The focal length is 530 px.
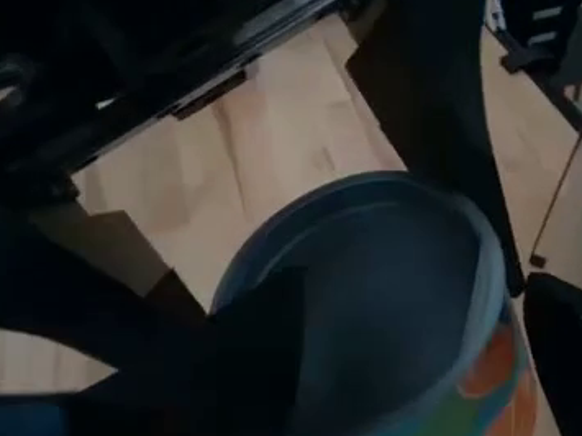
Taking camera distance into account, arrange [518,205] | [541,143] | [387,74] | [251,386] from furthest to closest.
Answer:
[541,143] → [518,205] → [387,74] → [251,386]

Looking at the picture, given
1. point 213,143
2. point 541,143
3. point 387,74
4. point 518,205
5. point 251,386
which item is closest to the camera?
point 251,386

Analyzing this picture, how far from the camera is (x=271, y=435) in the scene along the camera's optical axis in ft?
0.277

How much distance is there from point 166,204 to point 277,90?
0.570ft

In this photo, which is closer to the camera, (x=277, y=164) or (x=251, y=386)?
(x=251, y=386)

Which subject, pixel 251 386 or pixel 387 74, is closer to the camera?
pixel 251 386

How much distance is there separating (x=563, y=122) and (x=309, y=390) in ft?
1.620

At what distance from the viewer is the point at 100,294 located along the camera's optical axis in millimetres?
116

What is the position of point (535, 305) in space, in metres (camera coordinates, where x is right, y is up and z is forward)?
(0.047, -0.017, 0.096)

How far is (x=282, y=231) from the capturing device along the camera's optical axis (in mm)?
124

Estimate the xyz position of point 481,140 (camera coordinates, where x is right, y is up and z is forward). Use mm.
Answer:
(41, 17, 109)

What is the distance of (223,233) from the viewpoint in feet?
1.553

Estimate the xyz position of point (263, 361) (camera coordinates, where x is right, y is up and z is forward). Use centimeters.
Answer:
(-0.4, -2.1, 7.8)

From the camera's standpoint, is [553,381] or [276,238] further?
[276,238]

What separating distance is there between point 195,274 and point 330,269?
1.132 feet

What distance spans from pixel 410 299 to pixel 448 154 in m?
0.032

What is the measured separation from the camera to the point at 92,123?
0.377 feet

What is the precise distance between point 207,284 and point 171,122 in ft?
0.666

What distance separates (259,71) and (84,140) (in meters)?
0.506

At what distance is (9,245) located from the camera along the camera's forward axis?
103 millimetres

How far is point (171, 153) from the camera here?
0.541m

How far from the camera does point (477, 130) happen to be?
0.355 feet

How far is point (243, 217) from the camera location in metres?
0.481
